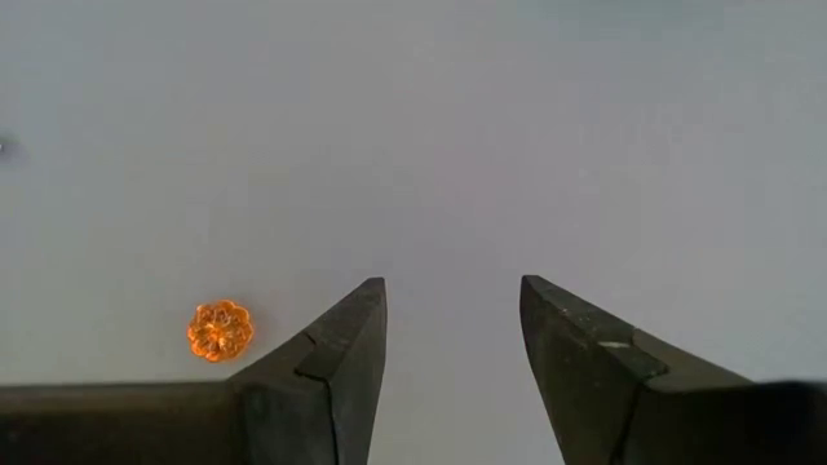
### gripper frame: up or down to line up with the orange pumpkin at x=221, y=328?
down

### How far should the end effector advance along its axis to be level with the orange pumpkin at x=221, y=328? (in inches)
1.6 in

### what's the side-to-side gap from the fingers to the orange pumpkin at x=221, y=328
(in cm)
left: 8.4 cm

